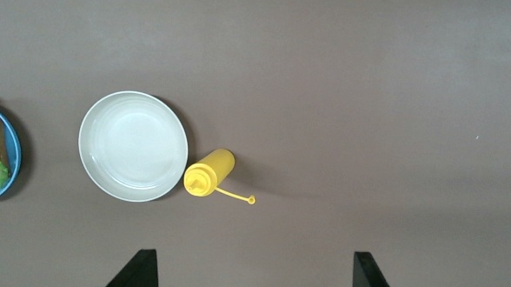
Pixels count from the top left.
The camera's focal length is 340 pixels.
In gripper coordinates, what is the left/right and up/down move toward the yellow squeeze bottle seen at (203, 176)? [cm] Left: 9.1 centimetres, then down: 2.8 centimetres.
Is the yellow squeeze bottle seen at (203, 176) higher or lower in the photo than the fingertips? Higher.
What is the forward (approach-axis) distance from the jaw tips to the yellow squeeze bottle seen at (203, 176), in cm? 29.3 centimetres.
